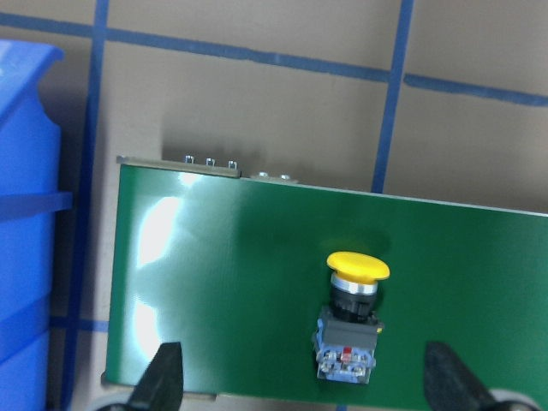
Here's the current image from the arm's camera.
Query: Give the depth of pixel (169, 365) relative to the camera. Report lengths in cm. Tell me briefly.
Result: From the lens, pixel (169, 365) is about 13.0 cm away.
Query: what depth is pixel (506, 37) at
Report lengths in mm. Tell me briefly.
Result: The estimated depth of pixel (506, 37) from the camera is 328 mm.
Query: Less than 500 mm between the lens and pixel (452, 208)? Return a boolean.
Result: true
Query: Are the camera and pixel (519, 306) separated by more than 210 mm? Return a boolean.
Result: true
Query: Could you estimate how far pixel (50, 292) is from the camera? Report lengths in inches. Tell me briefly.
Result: The estimated depth of pixel (50, 292) from the camera is 12.9 in.
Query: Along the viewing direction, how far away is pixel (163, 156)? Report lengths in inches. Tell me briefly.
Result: The range from the camera to pixel (163, 156) is 12.9 in.
